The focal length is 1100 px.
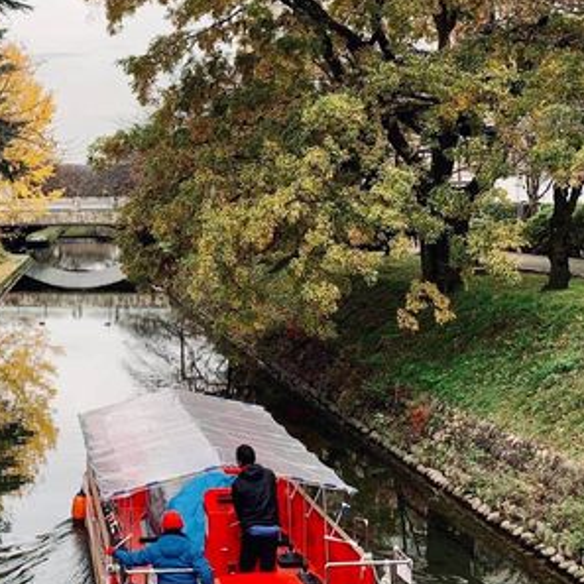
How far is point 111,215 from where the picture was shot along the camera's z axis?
68284 millimetres

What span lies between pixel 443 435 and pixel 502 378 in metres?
1.49

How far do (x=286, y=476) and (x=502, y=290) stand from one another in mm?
11960

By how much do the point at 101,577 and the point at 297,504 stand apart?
2.64 m

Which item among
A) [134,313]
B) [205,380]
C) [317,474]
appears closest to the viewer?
[317,474]

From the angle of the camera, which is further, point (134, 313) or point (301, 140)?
point (134, 313)

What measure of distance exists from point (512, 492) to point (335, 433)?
6958 mm

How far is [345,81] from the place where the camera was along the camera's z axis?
2097 centimetres

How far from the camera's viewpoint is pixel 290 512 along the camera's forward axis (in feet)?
47.5

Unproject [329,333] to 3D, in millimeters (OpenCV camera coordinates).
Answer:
(722, 787, 21492)

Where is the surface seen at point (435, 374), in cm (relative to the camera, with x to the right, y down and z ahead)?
(279, 159, 2162)

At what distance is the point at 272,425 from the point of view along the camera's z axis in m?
16.4

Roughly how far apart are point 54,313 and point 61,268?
1760 centimetres

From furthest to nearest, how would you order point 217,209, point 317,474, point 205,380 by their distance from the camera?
point 205,380
point 217,209
point 317,474

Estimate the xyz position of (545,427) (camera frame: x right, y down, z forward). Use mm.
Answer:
(3943, 2096, 17387)

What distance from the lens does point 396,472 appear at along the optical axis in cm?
1981

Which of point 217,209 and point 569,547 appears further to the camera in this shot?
point 217,209

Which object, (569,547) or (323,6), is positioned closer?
(569,547)

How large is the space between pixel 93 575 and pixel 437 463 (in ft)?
22.6

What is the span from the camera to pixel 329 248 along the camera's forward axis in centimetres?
1869

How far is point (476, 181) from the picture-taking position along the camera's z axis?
66.6ft

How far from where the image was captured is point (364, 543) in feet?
47.6

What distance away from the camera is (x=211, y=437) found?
46.9ft
